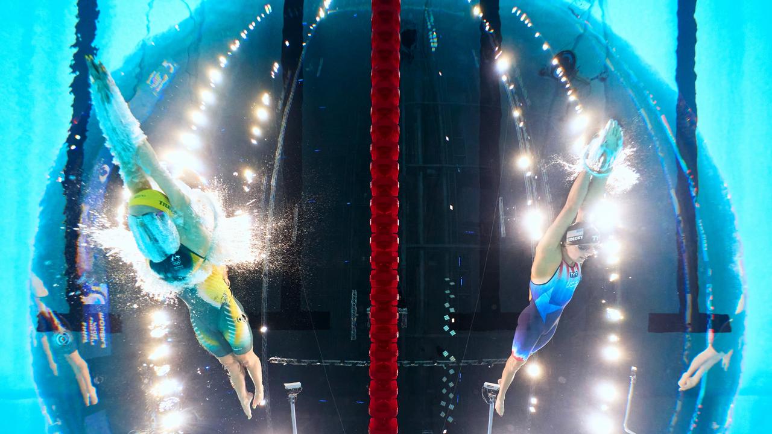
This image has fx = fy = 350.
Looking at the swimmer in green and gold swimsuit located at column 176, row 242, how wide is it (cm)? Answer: ~46.8 cm
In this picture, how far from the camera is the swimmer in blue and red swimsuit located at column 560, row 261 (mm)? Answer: ~1998 mm
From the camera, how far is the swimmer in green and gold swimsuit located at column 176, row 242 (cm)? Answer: ~189.9 cm
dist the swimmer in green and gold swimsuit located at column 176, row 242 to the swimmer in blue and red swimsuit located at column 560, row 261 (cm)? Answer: ~212.0 cm
